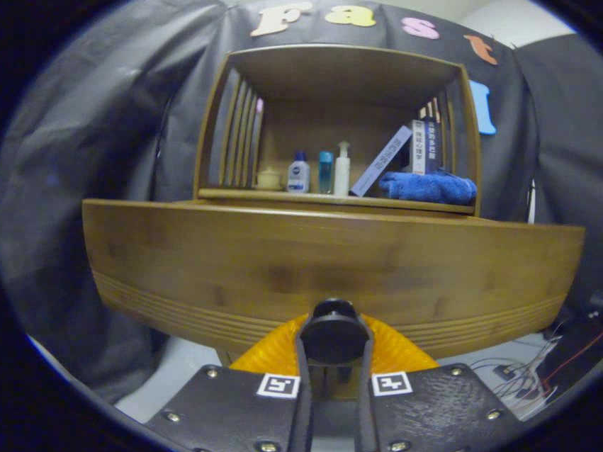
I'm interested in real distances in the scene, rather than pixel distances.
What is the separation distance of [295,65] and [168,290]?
56.1 centimetres

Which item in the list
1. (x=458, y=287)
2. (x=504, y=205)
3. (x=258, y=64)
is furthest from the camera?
(x=504, y=205)

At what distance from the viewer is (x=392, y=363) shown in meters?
0.074

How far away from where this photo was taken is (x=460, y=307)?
0.119m

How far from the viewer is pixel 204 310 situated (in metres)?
0.142

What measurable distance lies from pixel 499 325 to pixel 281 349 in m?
0.169

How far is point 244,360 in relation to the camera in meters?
0.083

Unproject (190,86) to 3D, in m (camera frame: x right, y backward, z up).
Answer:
(-0.436, -0.630, 0.576)

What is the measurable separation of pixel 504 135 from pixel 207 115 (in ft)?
3.331

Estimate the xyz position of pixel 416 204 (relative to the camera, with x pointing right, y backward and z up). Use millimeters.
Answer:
(189, -350, 42)

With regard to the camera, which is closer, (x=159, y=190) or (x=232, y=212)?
(x=232, y=212)

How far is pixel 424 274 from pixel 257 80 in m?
0.646

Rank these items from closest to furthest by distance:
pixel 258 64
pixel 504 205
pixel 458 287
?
pixel 458 287 → pixel 258 64 → pixel 504 205

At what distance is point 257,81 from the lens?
20.02 inches

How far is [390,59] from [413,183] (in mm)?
325

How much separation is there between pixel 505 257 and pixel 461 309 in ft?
0.168

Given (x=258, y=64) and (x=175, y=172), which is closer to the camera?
(x=258, y=64)

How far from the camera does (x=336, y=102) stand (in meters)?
0.635

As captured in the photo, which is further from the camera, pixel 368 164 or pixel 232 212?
pixel 368 164

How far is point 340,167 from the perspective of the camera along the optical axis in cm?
62.3

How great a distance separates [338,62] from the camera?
1.283 ft

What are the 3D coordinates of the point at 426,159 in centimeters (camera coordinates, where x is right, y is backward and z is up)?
(30.5, -49.2, 19.3)

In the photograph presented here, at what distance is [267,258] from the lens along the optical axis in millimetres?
128
